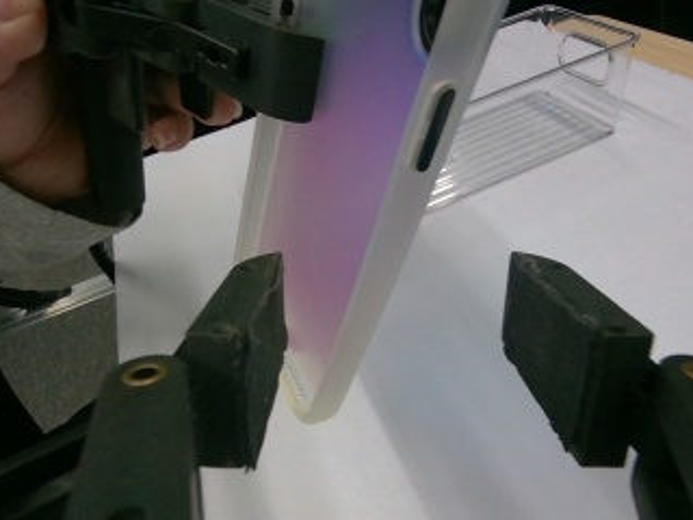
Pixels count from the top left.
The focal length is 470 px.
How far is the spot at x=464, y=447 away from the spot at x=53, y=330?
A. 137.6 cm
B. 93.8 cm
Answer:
A.
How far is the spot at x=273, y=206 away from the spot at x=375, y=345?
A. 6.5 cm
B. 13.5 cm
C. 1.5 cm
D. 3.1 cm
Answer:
B.
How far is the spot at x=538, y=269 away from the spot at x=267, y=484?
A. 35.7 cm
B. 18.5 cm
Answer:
B.
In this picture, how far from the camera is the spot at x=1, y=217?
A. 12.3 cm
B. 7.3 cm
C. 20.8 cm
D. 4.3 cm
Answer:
C.
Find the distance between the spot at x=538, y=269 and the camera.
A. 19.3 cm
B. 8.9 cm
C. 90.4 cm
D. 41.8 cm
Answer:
B.
